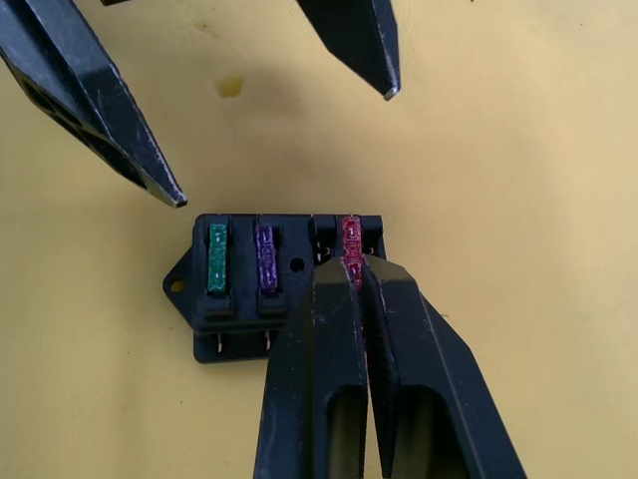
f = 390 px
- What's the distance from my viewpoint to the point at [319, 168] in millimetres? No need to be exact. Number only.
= 158
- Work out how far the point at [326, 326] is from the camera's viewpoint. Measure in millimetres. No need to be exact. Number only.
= 66
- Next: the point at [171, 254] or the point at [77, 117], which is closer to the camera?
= point at [77, 117]
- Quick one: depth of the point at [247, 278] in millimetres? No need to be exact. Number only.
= 120
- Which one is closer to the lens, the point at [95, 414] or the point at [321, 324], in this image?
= point at [321, 324]
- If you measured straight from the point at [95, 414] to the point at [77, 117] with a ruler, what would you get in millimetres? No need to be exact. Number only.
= 86
